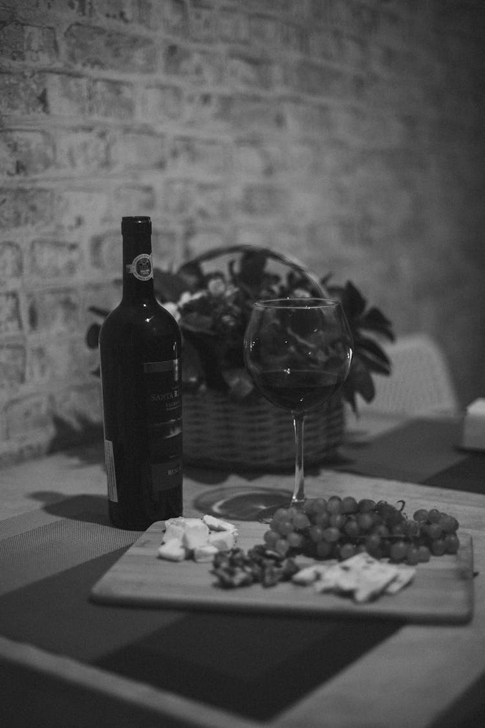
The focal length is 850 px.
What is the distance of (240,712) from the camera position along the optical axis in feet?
2.18

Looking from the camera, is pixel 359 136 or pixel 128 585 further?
pixel 359 136

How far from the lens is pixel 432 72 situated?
2926 millimetres

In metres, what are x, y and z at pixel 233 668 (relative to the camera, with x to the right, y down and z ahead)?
(-0.01, 0.26, 0.72)

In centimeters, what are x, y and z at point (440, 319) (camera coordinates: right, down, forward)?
(73, -16, 313)

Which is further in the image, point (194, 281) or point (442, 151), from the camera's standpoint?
point (442, 151)

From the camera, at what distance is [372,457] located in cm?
146

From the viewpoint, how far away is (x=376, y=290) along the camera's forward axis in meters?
2.74

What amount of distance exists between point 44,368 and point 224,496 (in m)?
0.52

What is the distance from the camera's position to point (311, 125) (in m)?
2.35

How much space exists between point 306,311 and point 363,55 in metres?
1.75

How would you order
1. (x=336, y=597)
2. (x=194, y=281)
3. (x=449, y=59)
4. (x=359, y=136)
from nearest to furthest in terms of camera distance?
(x=336, y=597)
(x=194, y=281)
(x=359, y=136)
(x=449, y=59)

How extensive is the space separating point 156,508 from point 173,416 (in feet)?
0.39

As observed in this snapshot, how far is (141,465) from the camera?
1.06m

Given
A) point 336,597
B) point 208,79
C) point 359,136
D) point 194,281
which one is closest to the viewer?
point 336,597

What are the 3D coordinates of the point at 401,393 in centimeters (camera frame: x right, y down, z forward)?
(43, 8, 228)

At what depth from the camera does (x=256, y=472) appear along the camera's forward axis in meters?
1.38

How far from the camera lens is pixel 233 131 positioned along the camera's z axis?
6.78 feet

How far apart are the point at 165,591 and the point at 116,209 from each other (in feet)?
3.44

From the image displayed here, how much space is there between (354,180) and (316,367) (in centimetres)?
163

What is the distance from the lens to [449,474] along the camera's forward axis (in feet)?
4.41

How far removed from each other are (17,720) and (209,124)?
1.46m
